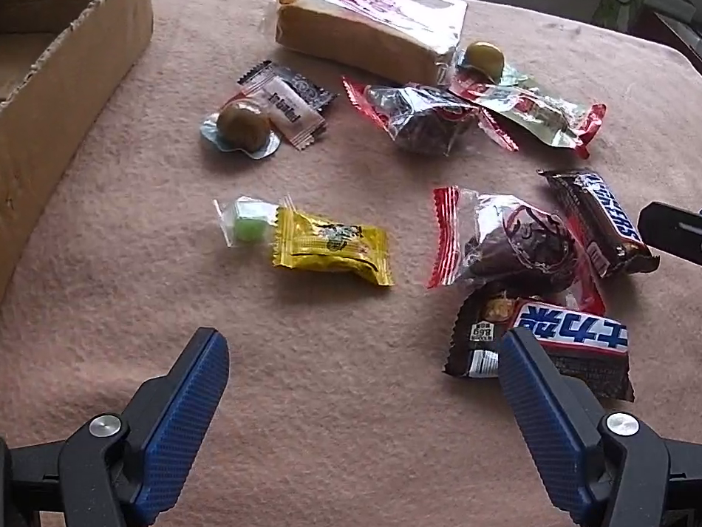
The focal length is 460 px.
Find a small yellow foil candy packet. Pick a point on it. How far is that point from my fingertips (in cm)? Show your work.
Where the fingertips would meet: at (363, 331), depth ≈ 13.1 cm
Small yellow foil candy packet: at (308, 240), depth ≈ 17.2 cm
Forward = object depth - fingertip depth = 17.2 - 13.1 = 4.1 cm
Right of the fingertips ≈ -2.1 cm
Down from the fingertips ≈ -2.4 cm
Distance = √(forward² + right² + down²) = √(4.1² + (-2.1)² + (-2.4)²) = 5.2 cm
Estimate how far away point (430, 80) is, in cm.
24.6
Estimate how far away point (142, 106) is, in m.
0.217
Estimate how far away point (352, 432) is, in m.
0.140
